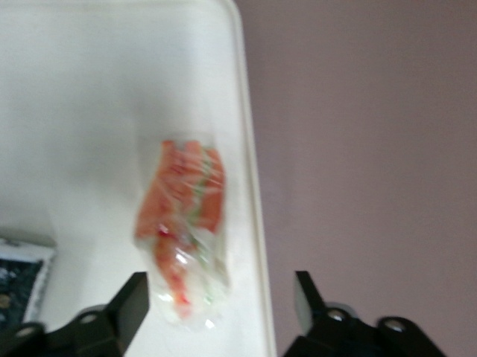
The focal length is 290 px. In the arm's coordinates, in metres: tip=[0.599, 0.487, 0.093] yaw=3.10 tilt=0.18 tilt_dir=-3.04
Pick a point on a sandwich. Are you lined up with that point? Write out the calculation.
Sandwich: pixel (182, 223)
Where the gripper would land: (214, 239)
Gap right in the picture ≈ -0.023 m
Gap up in the picture ≈ 0.016 m
Picture right, in the arm's axes = (cos(yaw), sin(yaw)) = (cos(3.10), sin(3.10)) = (-0.999, 0.042)
Picture up, in the arm's axes = (-sin(yaw), cos(yaw)) = (-0.042, -0.999)
Move = gap right × picture right + gap up × picture up = -0.023 × (-0.999, 0.042) + 0.016 × (-0.042, -0.999) = (0.022, -0.017) m
Goal = tip + move = (0.599, 0.487) + (0.022, -0.017) = (0.621, 0.470) m
Distance to move = √(0.022² + (-0.017)²) = 0.028 m
Lined up (within 0.02 m)? 0.028 ≥ 0.02, so no
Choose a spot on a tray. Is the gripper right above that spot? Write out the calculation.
Tray: pixel (89, 111)
Where the gripper would land: (214, 239)
Gap right in the picture ≈ -0.092 m
Gap up in the picture ≈ 0.100 m
Picture right, in the arm's axes = (cos(yaw), sin(yaw)) = (cos(3.10), sin(3.10)) = (-0.999, 0.042)
Picture up, in the arm's axes = (-sin(yaw), cos(yaw)) = (-0.042, -0.999)
Move = gap right × picture right + gap up × picture up = -0.092 × (-0.999, 0.042) + 0.100 × (-0.042, -0.999) = (0.088, -0.104) m
Goal = tip + move = (0.599, 0.487) + (0.088, -0.104) = (0.687, 0.383) m
Distance to move = √(0.088² + (-0.104)²) = 0.136 m
Lined up (within 0.02 m)? 0.136 ≥ 0.02, so no
